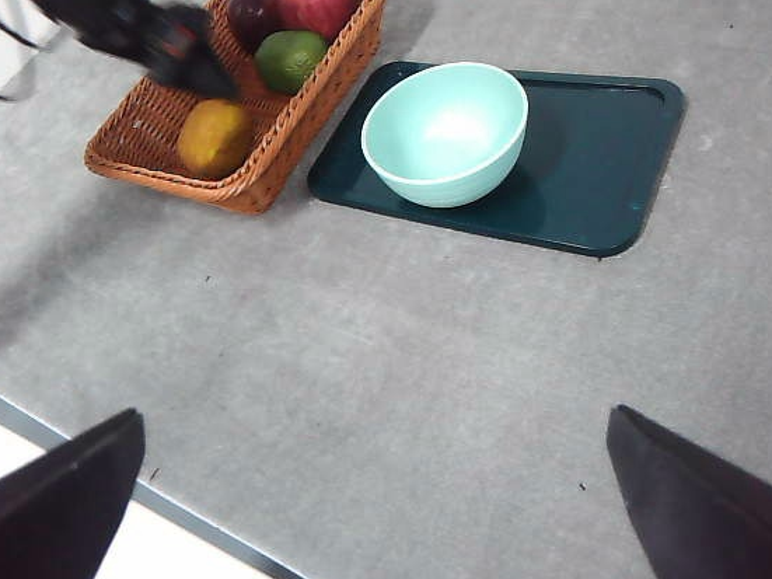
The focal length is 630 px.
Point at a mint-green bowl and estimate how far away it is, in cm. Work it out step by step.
Pixel: (447, 131)
Edges: (391, 189), (508, 72)
Span in pixels = √((508 − 391)² + (189 − 72)²) = 165 px
Physical span ≈ 12.0 cm
Distance = focal length × physical span ÷ span in pixels = 630 × 12.0 ÷ 165 = 45.8 cm
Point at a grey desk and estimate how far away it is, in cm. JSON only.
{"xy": [378, 335], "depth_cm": 43.5}
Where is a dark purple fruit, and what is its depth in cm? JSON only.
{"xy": [254, 7], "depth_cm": 59.6}
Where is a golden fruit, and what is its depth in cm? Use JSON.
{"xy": [290, 62], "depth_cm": 55.6}
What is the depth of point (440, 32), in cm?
60.5
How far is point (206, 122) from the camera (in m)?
0.54
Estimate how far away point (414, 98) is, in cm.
49.2
